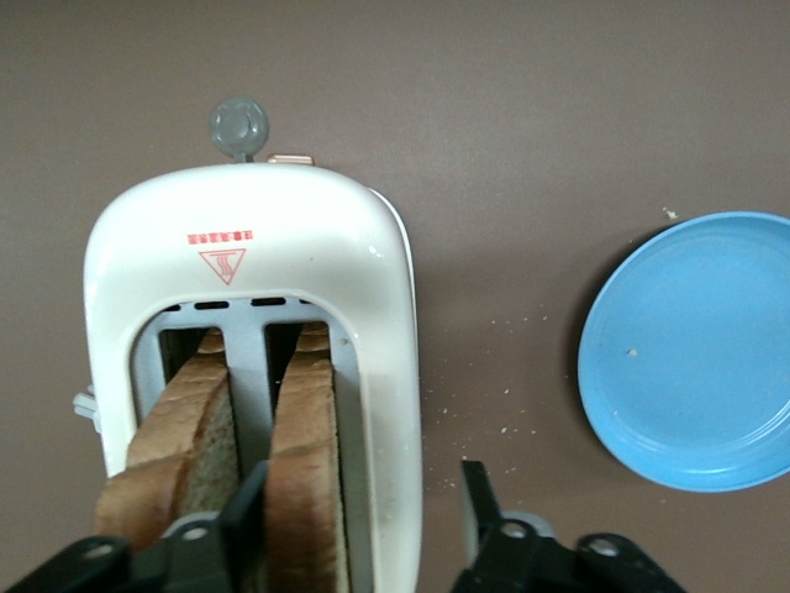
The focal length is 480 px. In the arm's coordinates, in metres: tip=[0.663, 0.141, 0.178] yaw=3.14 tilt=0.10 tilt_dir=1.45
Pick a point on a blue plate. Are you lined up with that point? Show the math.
Blue plate: pixel (684, 352)
Spot straight below the gripper: (373, 448)
Offset right in the picture ≈ 0.214 m
Offset up in the picture ≈ -0.013 m (measured in the arm's xy plane; from this camera angle, the point appears above the landing spot)
Picture right, in the arm's axes = (cos(yaw), sin(yaw)) = (cos(3.14), sin(3.14)) = (-1.000, 0.002)
Picture up, in the arm's axes = (-sin(yaw), cos(yaw)) = (-0.002, -1.000)
Move = offset right · picture right + offset up · picture up = 0.214 · (-1.000, 0.002) + (-0.013) · (-0.002, -1.000) = (-0.214, 0.013) m
Target = tip + move = (0.663, 0.141) + (-0.214, 0.013) = (0.449, 0.154) m
Distance to move = √((-0.214)² + 0.013²) = 0.214 m
Lined up (within 0.02 m)? 0.214 ≥ 0.02, so no
